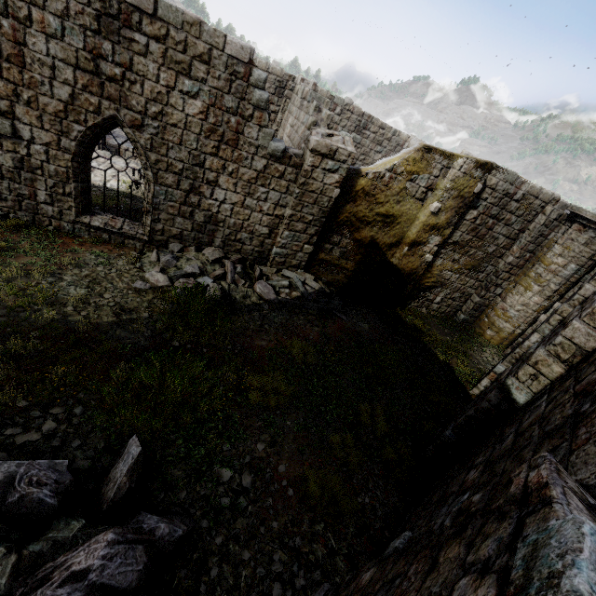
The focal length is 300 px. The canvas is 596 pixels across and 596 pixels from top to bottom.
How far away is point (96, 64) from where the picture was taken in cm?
713

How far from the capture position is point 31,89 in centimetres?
720

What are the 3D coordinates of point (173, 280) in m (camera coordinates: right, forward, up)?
(-3.59, 8.60, 0.50)

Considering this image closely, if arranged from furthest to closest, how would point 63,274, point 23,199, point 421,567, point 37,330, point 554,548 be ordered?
point 23,199 → point 63,274 → point 37,330 → point 421,567 → point 554,548

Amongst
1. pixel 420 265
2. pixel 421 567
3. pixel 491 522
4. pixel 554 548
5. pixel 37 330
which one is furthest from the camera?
pixel 420 265

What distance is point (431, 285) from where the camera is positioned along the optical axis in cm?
1306

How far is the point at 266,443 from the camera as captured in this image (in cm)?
573

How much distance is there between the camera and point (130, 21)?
6.80 m

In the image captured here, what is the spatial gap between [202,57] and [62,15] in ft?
9.65

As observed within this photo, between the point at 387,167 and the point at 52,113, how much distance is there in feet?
30.6

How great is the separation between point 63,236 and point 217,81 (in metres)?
6.38

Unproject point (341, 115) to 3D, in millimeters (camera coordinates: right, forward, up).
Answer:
(2479, 17062, 10424)

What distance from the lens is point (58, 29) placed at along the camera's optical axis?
21.9 ft

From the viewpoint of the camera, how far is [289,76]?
15.6 metres

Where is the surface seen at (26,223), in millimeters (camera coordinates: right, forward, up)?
(-8163, 8961, 2254)

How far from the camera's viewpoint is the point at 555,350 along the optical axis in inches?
183

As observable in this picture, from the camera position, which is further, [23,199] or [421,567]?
[23,199]

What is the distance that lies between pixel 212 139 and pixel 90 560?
894 cm

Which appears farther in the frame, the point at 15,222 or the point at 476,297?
the point at 476,297

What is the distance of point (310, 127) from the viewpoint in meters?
10.9

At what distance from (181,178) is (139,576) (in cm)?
886

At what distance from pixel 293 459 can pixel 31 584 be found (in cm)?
375

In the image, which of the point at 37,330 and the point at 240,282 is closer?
the point at 37,330
